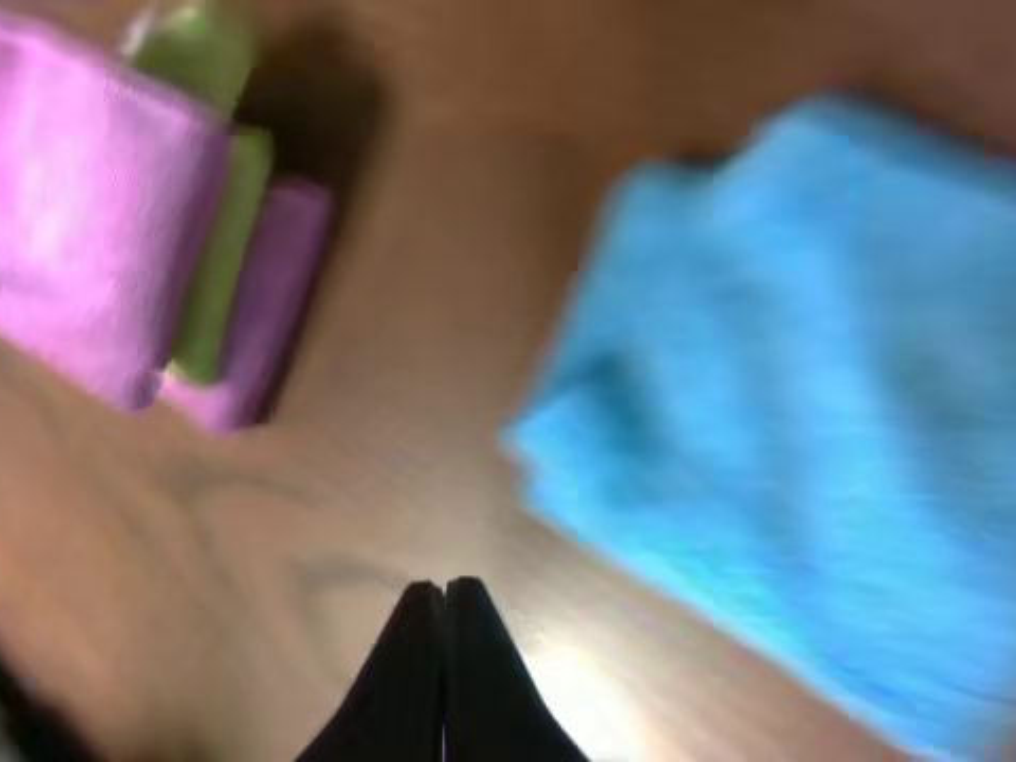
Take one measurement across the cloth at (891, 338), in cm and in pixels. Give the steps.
Real size ≈ 15.9 cm
Endpoints: (757, 649), (974, 150)
Size in the image = √((974 - 757)² + (649 - 150)²) = 544 px
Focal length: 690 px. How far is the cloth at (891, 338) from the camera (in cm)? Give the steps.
Depth = focal length · real size / size in the image = 690 · 15.9 / 544 = 20.2 cm
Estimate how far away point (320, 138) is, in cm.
32.8
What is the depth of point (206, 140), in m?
0.25
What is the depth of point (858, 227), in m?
0.18
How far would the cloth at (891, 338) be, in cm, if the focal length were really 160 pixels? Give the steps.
Depth = focal length · real size / size in the image = 160 · 15.9 / 544 = 4.7 cm
